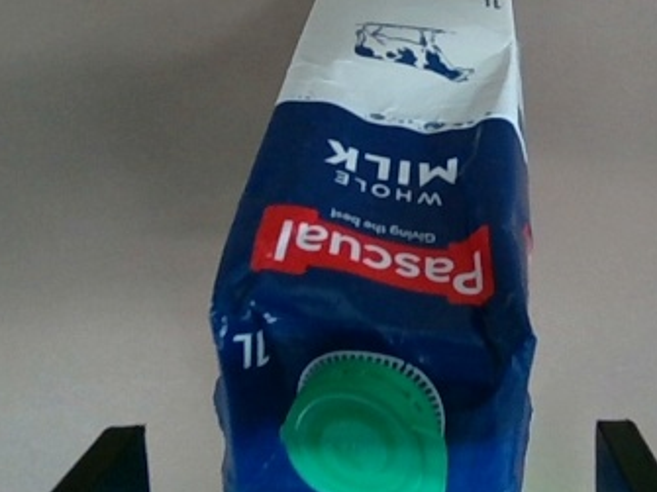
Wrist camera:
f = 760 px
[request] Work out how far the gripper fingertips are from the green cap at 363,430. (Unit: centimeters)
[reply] 1.6 cm
